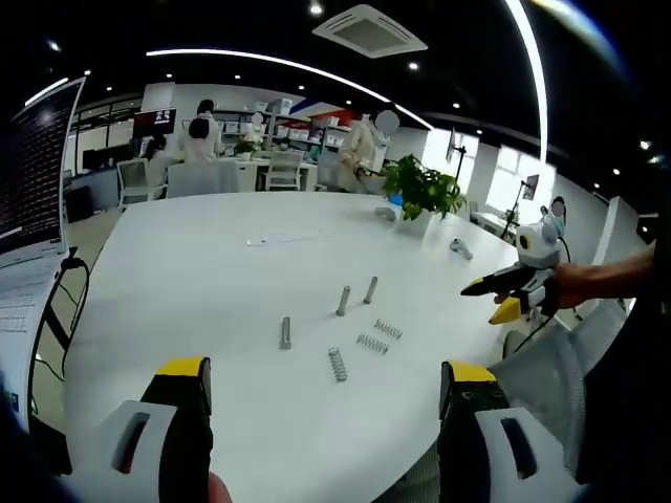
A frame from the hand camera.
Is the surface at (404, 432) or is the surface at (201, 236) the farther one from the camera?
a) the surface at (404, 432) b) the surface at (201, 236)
b
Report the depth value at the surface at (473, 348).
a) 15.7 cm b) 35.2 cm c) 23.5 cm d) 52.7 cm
b
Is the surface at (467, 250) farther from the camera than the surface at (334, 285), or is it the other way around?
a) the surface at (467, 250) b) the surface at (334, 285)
a
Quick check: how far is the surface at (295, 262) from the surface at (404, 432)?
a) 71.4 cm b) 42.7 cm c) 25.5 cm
b
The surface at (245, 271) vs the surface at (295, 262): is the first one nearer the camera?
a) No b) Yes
b
